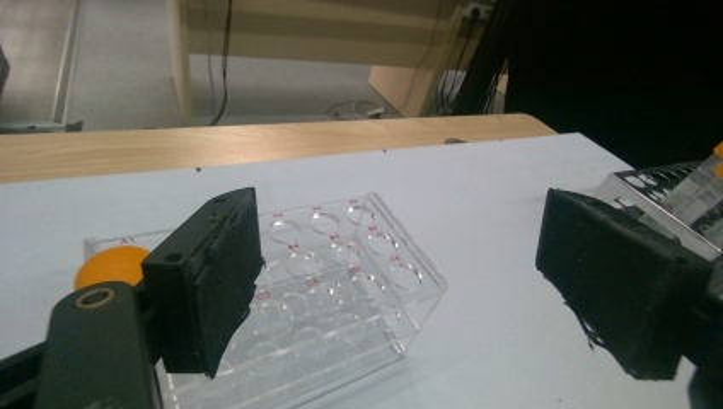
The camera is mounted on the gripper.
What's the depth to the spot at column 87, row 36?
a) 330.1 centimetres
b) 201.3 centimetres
b
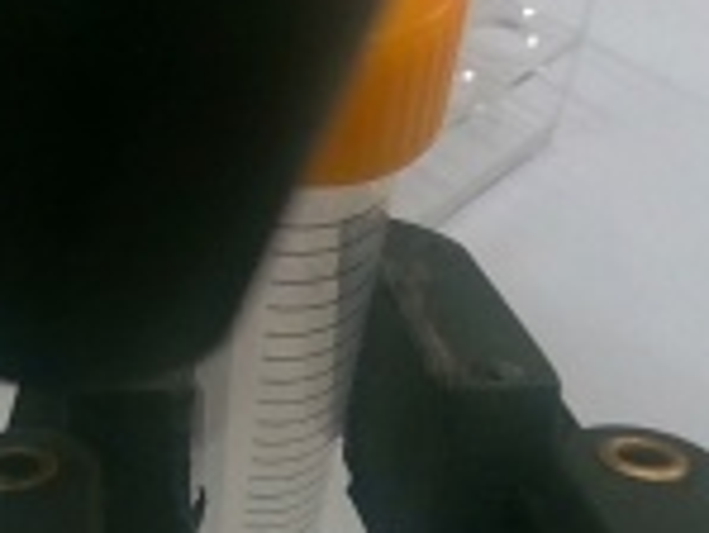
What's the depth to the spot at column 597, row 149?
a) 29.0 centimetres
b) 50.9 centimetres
a
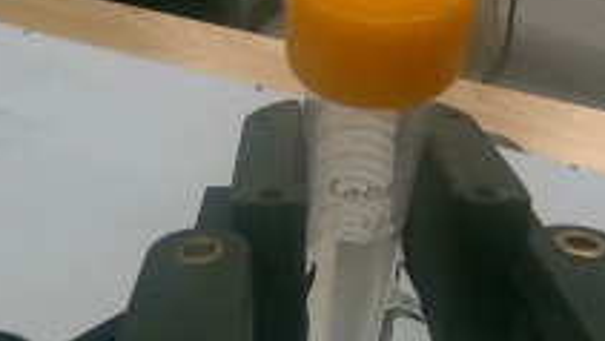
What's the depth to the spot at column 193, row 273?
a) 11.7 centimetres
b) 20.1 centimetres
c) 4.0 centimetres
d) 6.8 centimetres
d
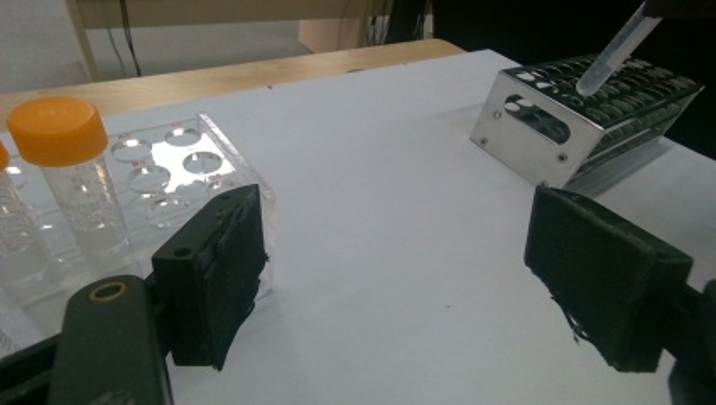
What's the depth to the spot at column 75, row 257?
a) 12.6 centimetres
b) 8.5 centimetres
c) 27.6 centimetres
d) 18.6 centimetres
a
